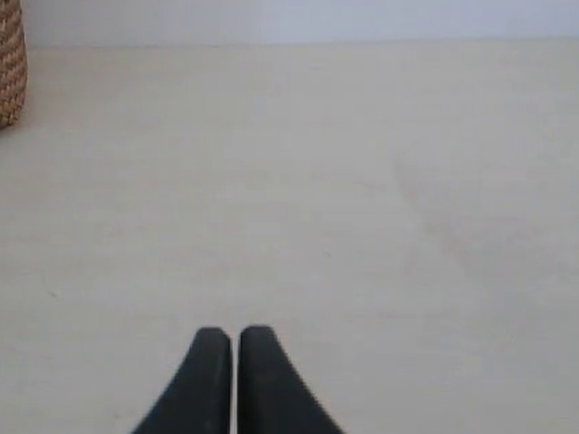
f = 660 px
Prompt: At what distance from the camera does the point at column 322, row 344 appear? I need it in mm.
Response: 352 millimeters

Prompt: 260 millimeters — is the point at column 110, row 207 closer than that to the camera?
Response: No

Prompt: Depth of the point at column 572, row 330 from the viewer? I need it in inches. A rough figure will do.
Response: 14 inches

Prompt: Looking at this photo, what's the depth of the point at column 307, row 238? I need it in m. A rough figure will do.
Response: 0.42 meters

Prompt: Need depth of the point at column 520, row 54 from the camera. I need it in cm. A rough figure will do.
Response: 65 centimeters

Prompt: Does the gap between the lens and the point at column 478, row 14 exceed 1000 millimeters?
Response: No

